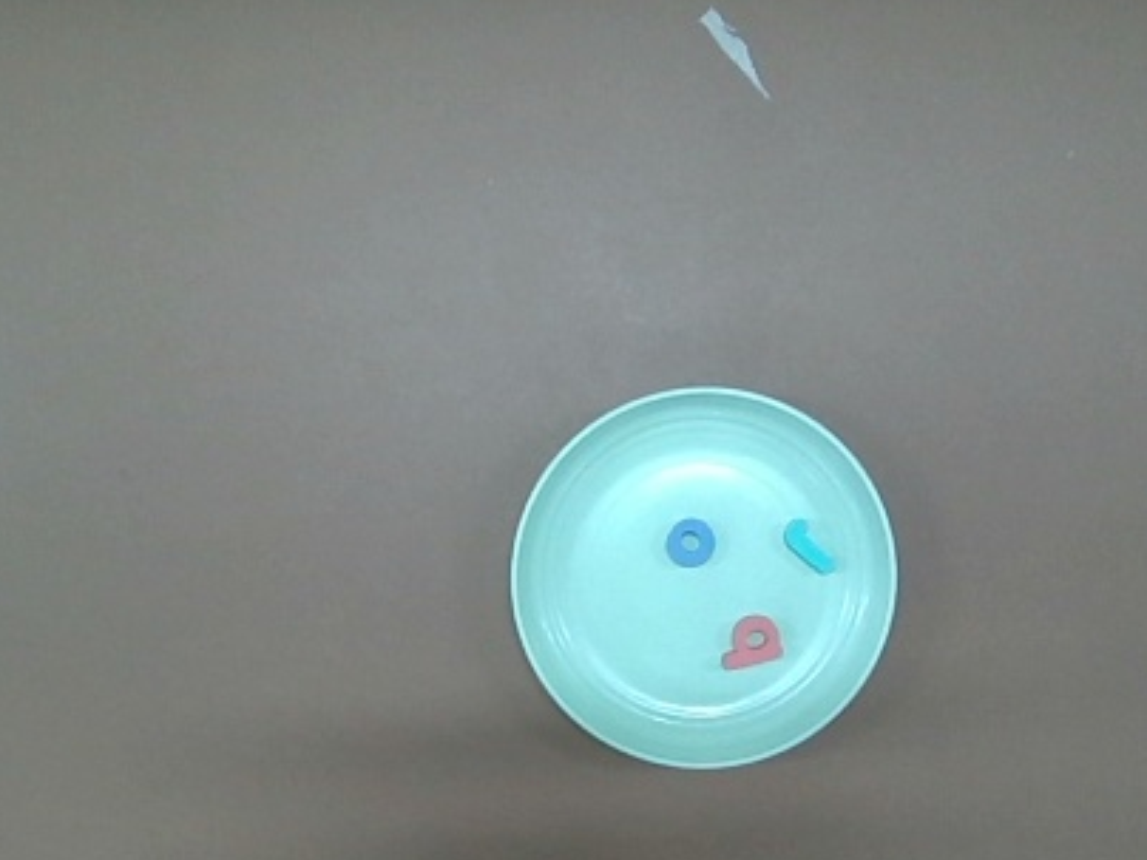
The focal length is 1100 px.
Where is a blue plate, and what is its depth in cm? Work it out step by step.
Position in the image: (705, 566)
Edges: (512, 579), (895, 579)
Size in pixels = 895 - 512 = 383 px
Physical size: about 19.7 cm
Depth = focal length * physical size / size in pixels = 1100 * 19.7 / 383 = 56.6 cm
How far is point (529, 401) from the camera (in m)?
0.59
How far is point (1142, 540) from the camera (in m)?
0.58
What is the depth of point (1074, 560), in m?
0.59
